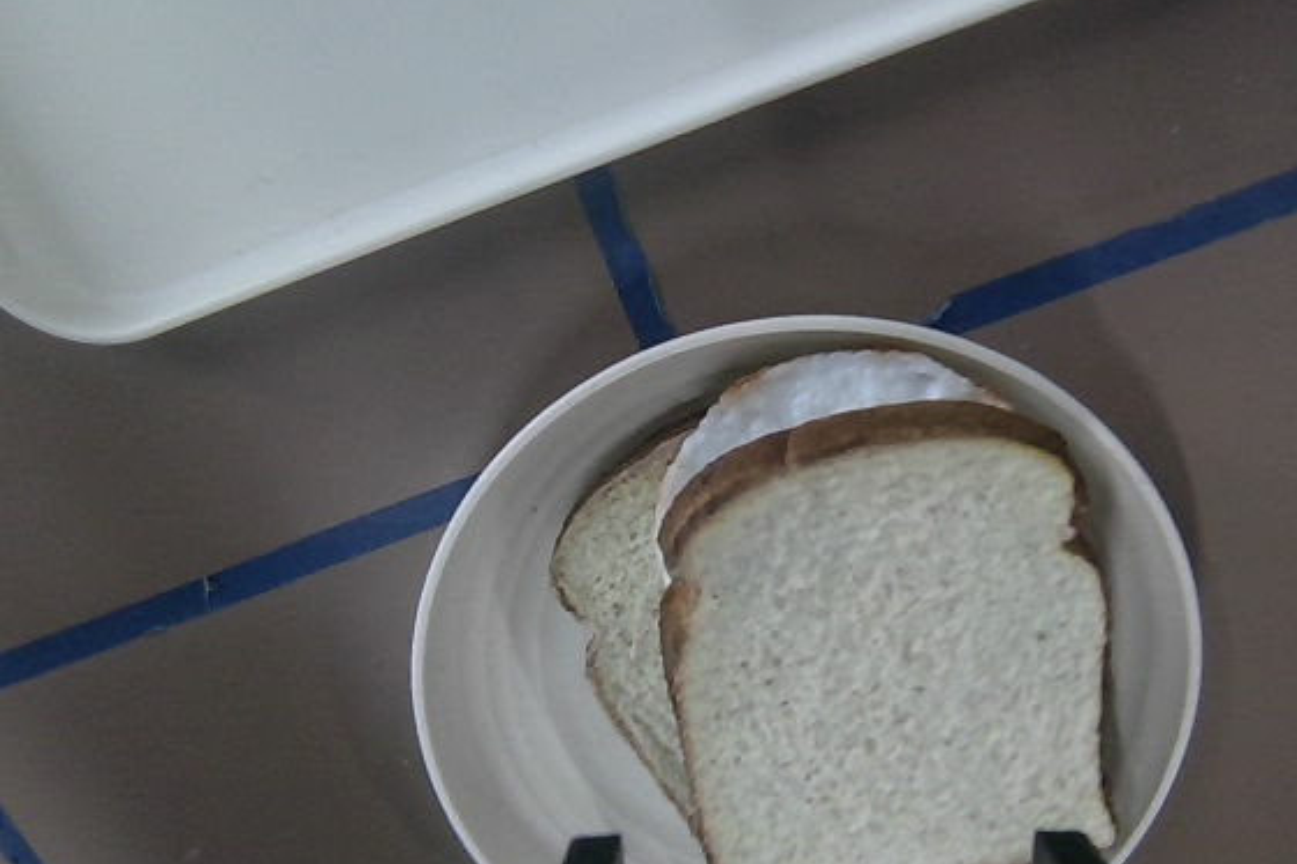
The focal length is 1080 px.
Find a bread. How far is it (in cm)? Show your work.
Location: (883, 617)
Endpoints: (672, 692), (1103, 606)
Apparent size = √((1103 - 672)² + (692 - 606)²) = 439 px
True size ≈ 10.0 cm
Depth = focal length · true size / apparent size = 1080 · 10.0 / 439 = 24.6 cm
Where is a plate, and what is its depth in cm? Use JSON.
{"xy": [533, 767], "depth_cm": 29.7}
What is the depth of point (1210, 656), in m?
0.298
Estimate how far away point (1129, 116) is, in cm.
24.7
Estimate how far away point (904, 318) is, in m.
0.264
